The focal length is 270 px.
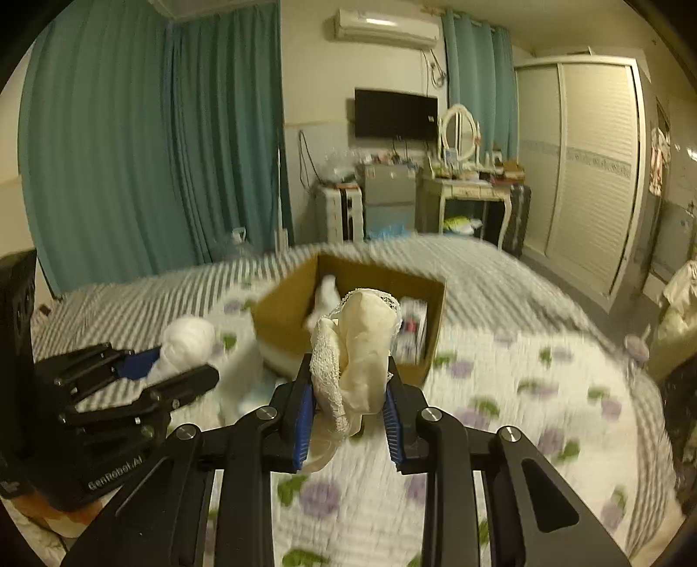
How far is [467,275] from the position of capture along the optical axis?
56.5cm

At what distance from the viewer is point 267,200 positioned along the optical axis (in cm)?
206.3

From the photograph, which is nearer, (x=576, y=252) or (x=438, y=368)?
(x=438, y=368)

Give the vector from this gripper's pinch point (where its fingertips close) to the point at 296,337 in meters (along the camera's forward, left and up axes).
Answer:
(0.163, 0.058, -0.013)

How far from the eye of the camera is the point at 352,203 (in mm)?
1770

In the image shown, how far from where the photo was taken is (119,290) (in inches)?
20.70

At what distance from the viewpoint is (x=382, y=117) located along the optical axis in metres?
1.799

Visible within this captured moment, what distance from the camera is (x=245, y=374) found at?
369mm

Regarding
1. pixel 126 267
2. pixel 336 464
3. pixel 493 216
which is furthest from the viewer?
pixel 493 216

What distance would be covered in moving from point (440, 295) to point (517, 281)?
291 millimetres

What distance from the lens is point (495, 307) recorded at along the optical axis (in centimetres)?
48.0

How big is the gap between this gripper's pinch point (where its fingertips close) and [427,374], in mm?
163

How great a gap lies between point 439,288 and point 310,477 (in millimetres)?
310

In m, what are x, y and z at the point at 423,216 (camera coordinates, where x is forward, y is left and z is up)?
(2.141, -0.634, 0.641)

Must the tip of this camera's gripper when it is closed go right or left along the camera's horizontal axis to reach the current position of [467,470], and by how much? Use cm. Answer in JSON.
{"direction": "right", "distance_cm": 2.9}

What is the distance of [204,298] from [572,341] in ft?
2.410

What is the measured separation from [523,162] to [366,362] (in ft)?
9.673

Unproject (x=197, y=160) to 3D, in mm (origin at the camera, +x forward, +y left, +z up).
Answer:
(1729, 1214, 1068)

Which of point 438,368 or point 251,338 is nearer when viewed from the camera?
point 438,368

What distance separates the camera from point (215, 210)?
6.478 feet

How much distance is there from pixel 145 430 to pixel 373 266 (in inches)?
14.95

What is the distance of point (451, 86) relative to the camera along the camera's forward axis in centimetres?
173.4

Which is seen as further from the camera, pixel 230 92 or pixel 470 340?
pixel 230 92

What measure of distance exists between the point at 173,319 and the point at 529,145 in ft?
9.739

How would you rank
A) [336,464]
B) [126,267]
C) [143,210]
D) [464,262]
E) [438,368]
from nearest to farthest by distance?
[336,464], [438,368], [464,262], [126,267], [143,210]

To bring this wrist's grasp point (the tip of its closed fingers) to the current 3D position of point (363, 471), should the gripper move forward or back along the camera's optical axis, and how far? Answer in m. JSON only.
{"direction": "forward", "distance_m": 0.104}

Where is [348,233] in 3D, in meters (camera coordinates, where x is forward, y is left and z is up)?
(1.886, -0.005, 0.424)
